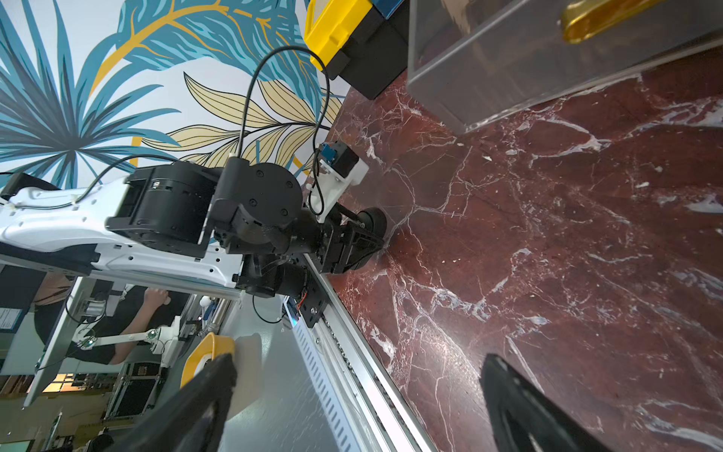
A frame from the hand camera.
### What is the remaining forward travel for the fingers to reach the gold handle located at <588, 16>?
Options: 6.1 centimeters | 8.9 centimeters
6.1 centimeters

### What's the planar correction from the current tool axis to the gold handle located at <588, 16>?
Options: left by 9.1 centimeters, up by 11.1 centimeters | right by 9.1 centimeters, up by 11.1 centimeters | left by 9.1 centimeters, down by 11.1 centimeters | right by 9.1 centimeters, down by 11.1 centimeters
right by 9.1 centimeters, up by 11.1 centimeters

